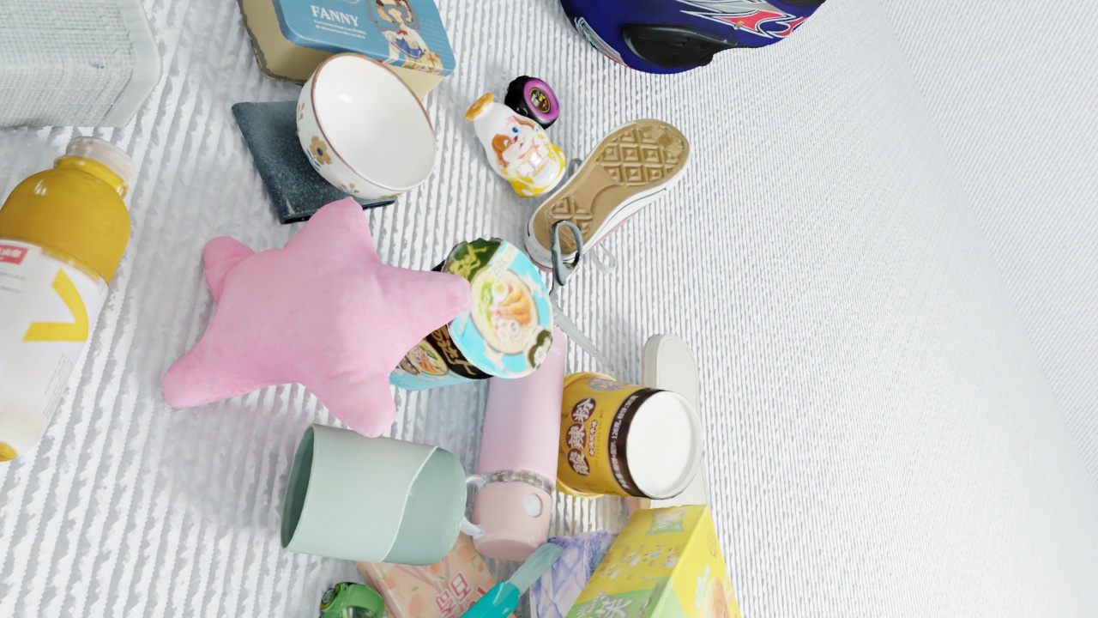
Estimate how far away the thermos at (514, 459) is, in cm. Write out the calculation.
Edge pixels: (554, 328), (532, 552)
True size parallel to the image plane ≈ 18.7 cm
Size in the image = sqrt((554 - 532)^2 + (552 - 328)^2) = 225 px
Focal length ≈ 790 px
Depth = focal length * true size / size in the image = 790 * 18.7 / 225 = 65.7 cm
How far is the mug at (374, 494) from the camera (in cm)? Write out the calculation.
Edge pixels: (286, 487), (464, 516)
True size parallel to the image plane ≈ 12.4 cm
Size in the image = sqrt((464 - 286)^2 + (516 - 487)^2) = 180 px
Depth = focal length * true size / size in the image = 790 * 12.4 / 180 = 54.4 cm
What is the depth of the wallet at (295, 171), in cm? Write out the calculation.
Edge pixels: (240, 102), (308, 219)
True size parallel to the image plane ≈ 10.9 cm
Size in the image = sqrt((308 - 240)^2 + (219 - 102)^2) = 135 px
Depth = focal length * true size / size in the image = 790 * 10.9 / 135 = 63.8 cm
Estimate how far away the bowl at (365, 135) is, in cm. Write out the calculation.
Edge pixels: (365, 56), (366, 199)
True size parallel to the image plane ≈ 11.1 cm
Size in the image = sqrt((366 - 365)^2 + (199 - 56)^2) = 143 px
Depth = focal length * true size / size in the image = 790 * 11.1 / 143 = 61.3 cm
